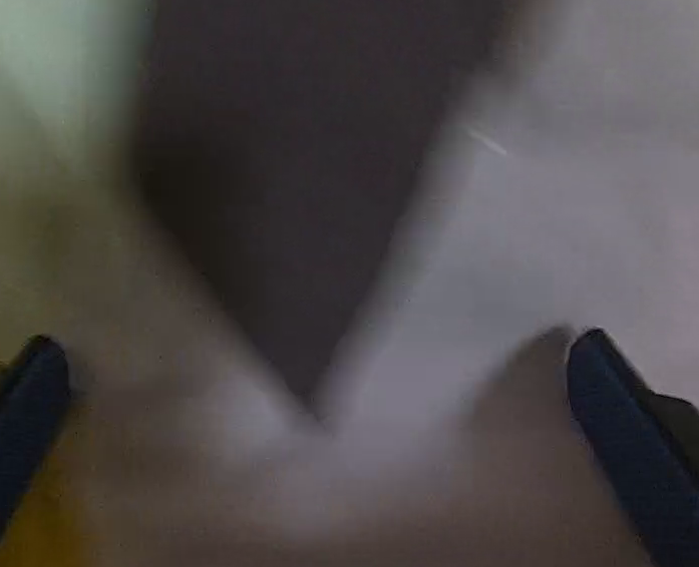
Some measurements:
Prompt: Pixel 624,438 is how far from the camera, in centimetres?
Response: I'd estimate 9.6 cm.

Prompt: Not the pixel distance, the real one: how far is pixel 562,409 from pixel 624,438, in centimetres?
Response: Roughly 2.6 cm.

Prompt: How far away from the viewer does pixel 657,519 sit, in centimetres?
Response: The depth is 8.3 cm.

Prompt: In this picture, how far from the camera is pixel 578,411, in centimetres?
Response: That's 11.5 cm.

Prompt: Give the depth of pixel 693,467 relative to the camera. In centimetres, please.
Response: That's 7.6 cm.

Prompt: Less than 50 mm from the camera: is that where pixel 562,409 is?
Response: No

